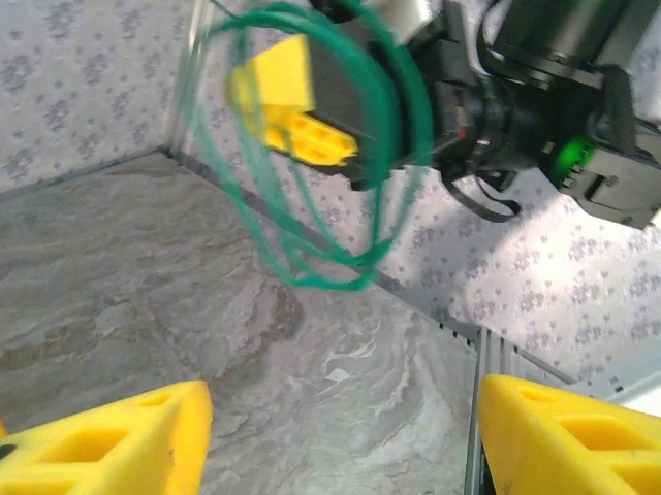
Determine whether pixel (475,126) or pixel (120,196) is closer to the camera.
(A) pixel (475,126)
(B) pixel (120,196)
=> (A) pixel (475,126)
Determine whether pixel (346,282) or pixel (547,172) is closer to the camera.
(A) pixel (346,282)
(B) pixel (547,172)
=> (B) pixel (547,172)
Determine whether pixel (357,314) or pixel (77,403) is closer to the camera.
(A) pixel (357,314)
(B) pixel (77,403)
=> (B) pixel (77,403)
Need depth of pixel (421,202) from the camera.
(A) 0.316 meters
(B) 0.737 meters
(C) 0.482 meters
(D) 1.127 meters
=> (B) 0.737 meters
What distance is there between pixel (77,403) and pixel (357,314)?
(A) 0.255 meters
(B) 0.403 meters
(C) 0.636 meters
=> (B) 0.403 meters
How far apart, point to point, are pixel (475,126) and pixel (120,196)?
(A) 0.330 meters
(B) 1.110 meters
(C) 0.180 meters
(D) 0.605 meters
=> (D) 0.605 meters
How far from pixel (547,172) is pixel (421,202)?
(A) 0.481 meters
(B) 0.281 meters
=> (A) 0.481 meters
